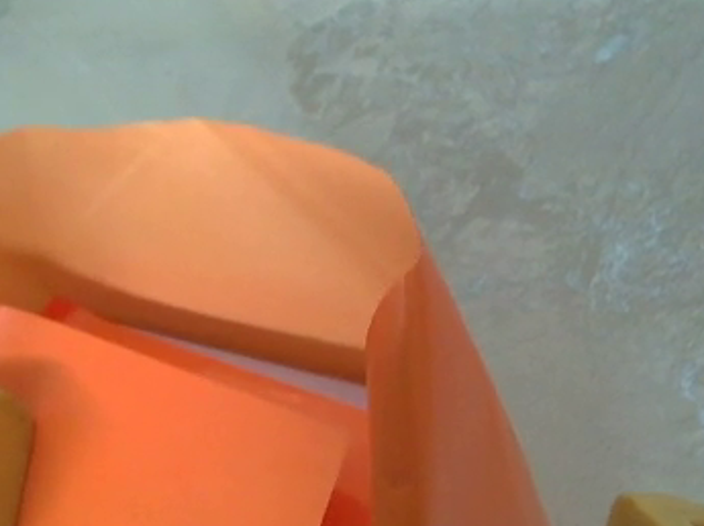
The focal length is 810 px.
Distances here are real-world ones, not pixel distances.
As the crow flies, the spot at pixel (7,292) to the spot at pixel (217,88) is 29.8 cm.
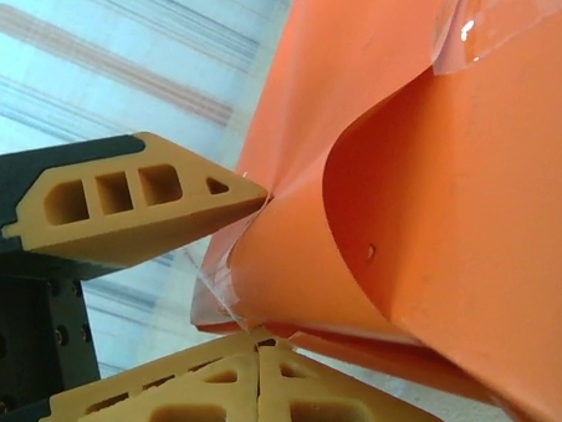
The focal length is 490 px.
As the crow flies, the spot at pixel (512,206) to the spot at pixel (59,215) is 10.5 cm.
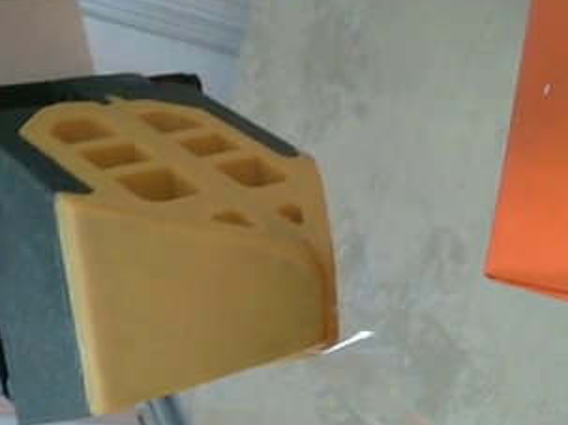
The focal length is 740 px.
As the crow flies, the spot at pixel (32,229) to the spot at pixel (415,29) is 33.5 cm.
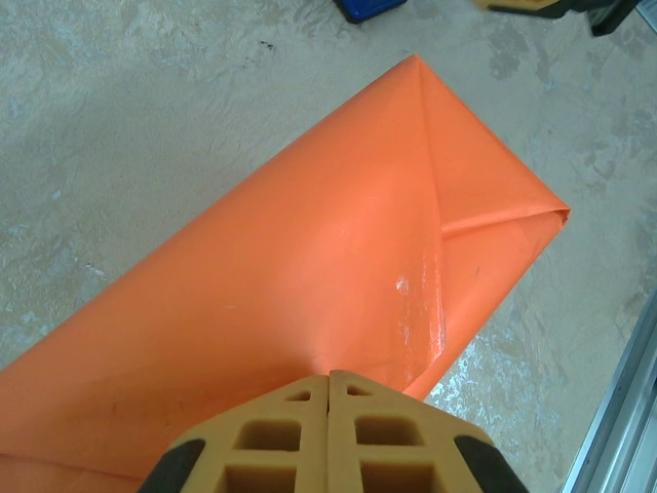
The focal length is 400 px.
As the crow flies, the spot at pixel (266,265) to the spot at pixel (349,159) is 3.5 cm.
